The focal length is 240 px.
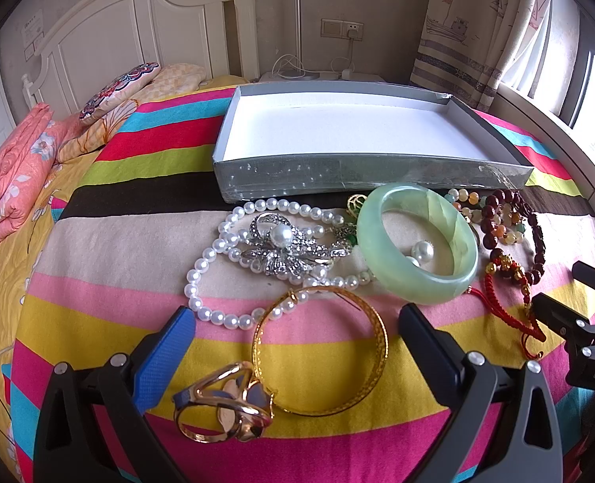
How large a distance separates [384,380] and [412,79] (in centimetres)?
91.2

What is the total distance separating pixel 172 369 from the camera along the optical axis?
7.9 centimetres

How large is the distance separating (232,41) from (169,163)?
2.968ft

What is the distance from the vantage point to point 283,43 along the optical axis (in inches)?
29.14

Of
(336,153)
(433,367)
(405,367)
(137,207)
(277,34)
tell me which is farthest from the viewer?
(277,34)

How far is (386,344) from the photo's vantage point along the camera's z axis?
0.319ft

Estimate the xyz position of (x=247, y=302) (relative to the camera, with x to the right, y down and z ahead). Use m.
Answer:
(-0.025, 0.031, 0.119)

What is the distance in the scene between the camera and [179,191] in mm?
171

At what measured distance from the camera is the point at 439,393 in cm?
6.3

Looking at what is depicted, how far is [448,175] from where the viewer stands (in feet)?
0.503

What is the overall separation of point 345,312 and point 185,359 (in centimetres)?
8.3

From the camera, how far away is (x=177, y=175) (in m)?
0.183

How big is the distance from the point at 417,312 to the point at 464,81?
2.789 ft

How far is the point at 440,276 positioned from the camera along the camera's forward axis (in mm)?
102

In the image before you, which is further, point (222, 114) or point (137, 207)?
point (222, 114)

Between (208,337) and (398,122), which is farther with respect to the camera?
(398,122)

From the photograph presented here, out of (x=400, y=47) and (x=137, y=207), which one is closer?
(x=137, y=207)

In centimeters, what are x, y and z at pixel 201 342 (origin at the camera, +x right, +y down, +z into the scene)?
(-4.7, 5.0, 10.6)

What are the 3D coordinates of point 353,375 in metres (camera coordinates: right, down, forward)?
(0.026, 0.061, 0.097)

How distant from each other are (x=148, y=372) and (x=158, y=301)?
2.47 inches

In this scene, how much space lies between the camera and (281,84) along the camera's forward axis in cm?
23.8

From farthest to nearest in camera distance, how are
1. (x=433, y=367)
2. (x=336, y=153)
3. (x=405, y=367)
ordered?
1. (x=336, y=153)
2. (x=405, y=367)
3. (x=433, y=367)

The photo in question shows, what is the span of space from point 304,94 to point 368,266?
224mm
